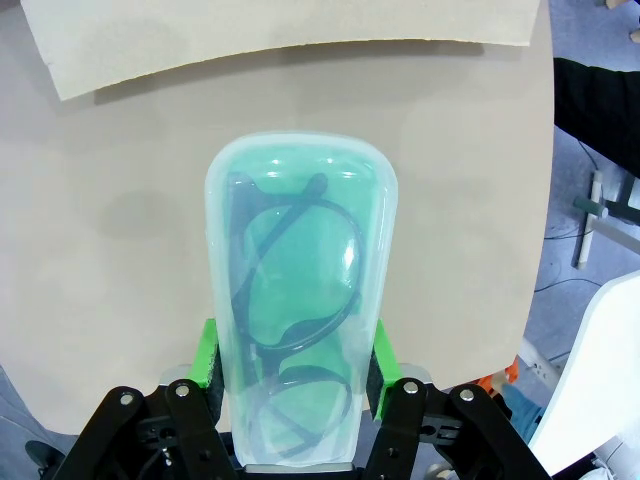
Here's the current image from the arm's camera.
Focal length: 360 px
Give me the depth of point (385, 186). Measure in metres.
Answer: 0.106
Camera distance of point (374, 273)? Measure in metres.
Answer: 0.114
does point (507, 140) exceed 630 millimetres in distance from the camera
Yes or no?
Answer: no
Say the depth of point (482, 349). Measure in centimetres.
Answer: 36.8
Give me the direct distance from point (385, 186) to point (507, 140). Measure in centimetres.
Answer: 23.6
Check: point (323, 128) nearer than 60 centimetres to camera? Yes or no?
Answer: yes
